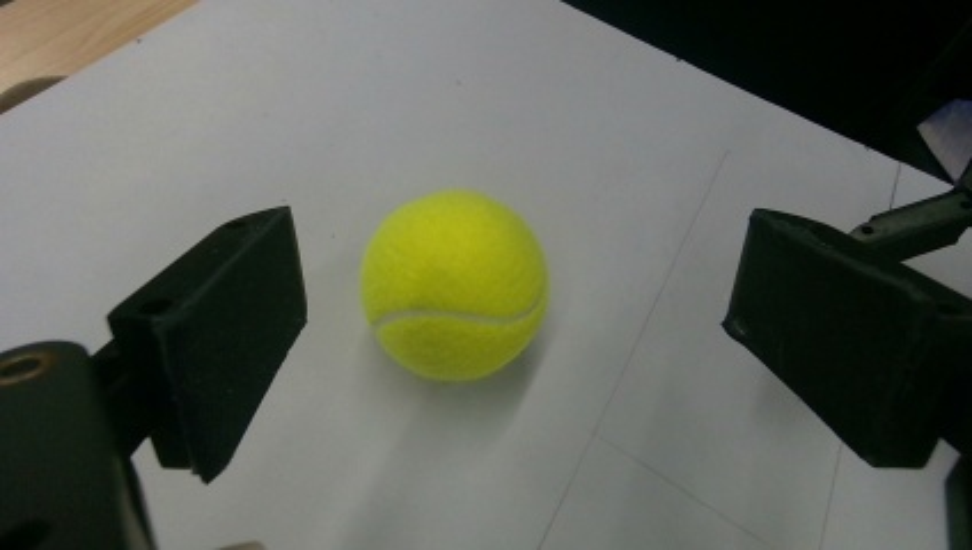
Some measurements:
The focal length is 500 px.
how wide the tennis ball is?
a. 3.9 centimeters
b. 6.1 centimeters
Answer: b
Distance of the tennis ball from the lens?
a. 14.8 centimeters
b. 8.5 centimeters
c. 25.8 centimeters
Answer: a
